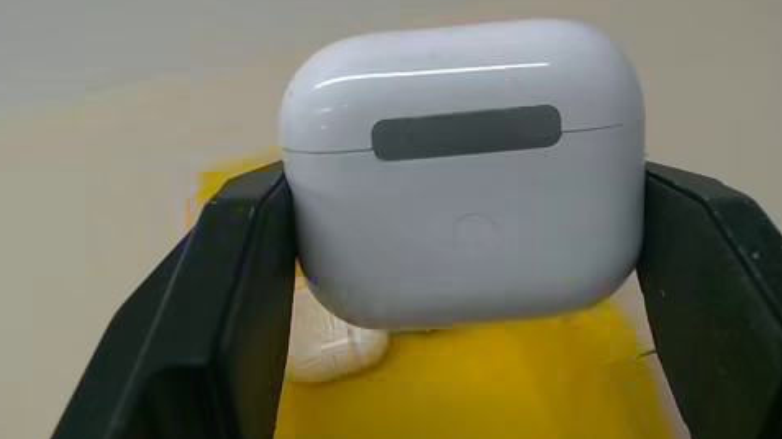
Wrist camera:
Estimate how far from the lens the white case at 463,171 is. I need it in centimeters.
Maybe 8.5 centimeters.

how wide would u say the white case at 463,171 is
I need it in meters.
About 0.048 meters across.

